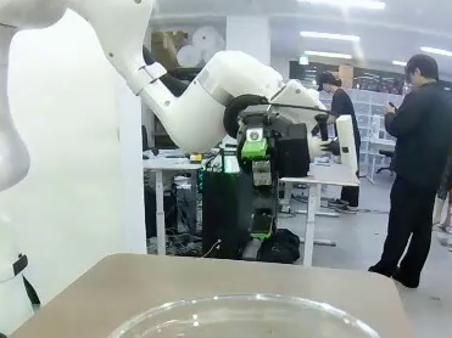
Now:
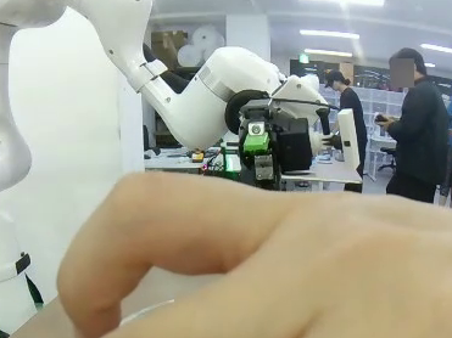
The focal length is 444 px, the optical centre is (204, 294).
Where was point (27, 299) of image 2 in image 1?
[24, 300]
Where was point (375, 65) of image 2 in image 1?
[375, 67]
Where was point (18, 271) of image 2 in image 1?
[16, 272]
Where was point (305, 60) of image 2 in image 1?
[304, 61]
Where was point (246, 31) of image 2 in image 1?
[247, 32]
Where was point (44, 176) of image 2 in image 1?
[42, 177]
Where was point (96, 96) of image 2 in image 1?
[96, 97]
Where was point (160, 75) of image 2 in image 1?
[159, 78]
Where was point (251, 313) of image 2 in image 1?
moved
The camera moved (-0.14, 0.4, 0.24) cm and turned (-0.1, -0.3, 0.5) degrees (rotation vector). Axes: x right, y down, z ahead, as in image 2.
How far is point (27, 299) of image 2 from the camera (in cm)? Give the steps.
In image 1: (24, 300)
Lens distortion: too large to triangulate
Estimated depth ~ 85.8 cm
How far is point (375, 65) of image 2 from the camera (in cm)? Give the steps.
In image 1: (375, 67)
Lens distortion: too large to triangulate
Estimated depth ~ 463.2 cm
